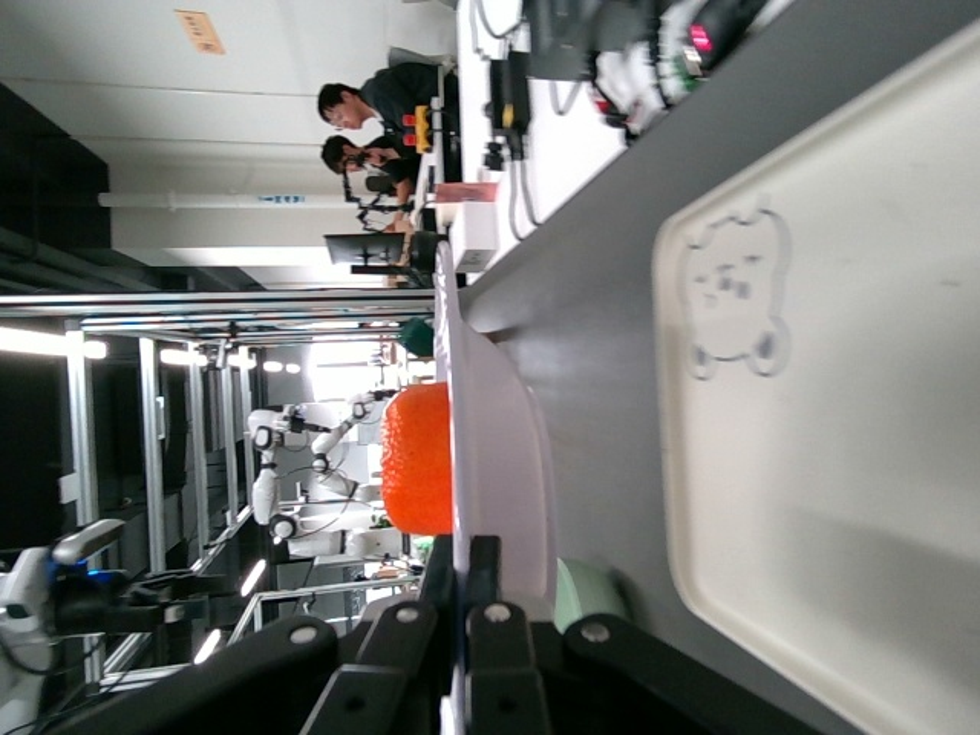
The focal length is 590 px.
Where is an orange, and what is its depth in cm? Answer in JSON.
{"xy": [417, 466], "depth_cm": 21.2}
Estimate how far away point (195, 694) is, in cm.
9.6
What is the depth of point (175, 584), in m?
0.772
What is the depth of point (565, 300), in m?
0.694
